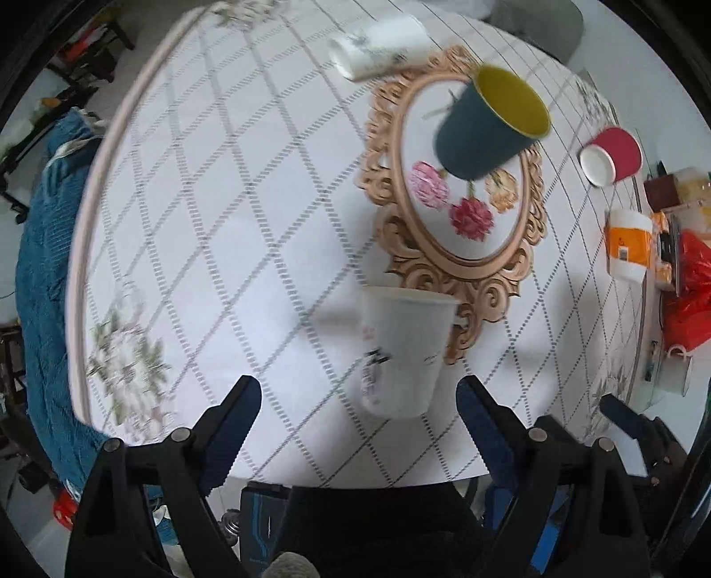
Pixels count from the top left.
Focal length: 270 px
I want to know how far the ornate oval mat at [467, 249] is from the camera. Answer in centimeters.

24.3

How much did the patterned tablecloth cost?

The photo can't tell us what the tablecloth cost.

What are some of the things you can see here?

Cups, a patterned table, blue fabric, gripper fingers

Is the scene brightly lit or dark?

Brightly lit

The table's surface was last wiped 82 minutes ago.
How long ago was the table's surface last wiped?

82 minutes ago

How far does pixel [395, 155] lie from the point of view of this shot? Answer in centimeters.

23.2

